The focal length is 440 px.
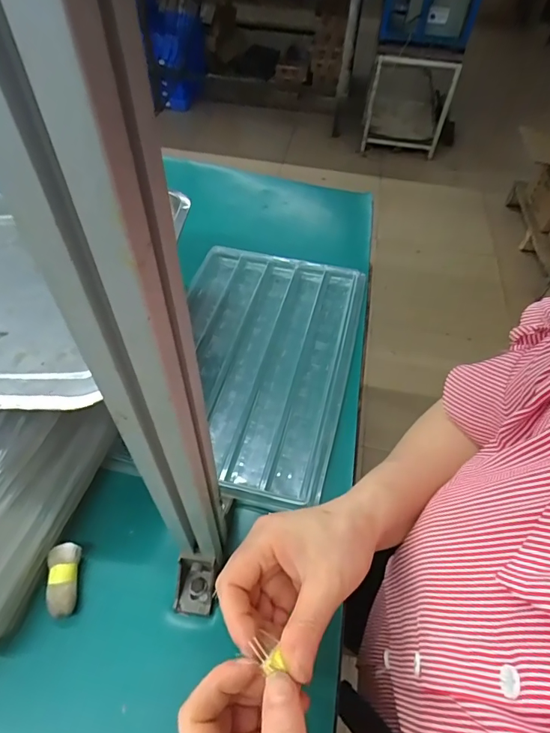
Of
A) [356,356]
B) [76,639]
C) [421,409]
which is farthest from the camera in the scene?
[421,409]

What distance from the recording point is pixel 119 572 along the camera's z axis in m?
0.362

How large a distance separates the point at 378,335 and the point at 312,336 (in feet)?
3.402

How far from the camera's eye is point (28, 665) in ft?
1.070

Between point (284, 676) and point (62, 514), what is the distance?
0.752 feet

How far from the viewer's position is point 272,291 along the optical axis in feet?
1.829

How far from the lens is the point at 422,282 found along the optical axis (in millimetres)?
1787

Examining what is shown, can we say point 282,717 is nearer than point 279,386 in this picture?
Yes

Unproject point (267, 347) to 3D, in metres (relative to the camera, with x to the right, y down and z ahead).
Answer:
(-0.008, -0.022, 0.499)

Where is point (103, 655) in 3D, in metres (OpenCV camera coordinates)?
(-0.130, 0.220, 0.336)

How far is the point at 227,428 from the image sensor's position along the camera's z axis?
44.4 cm

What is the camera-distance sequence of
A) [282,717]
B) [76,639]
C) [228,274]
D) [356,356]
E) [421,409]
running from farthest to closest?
[421,409], [228,274], [356,356], [76,639], [282,717]

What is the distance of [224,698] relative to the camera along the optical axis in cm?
21.5

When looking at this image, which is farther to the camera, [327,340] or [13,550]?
[327,340]

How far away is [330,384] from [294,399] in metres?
0.040

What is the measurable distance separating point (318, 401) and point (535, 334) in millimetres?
209

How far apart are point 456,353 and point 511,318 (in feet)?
1.143

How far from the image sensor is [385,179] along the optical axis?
7.319 ft

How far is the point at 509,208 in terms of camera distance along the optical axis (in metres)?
2.053

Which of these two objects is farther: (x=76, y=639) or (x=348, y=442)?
(x=348, y=442)

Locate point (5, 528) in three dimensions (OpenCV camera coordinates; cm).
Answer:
(-20.0, 12.0, 32.8)

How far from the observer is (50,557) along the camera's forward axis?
0.349 meters

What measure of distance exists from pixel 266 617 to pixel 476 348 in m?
1.515
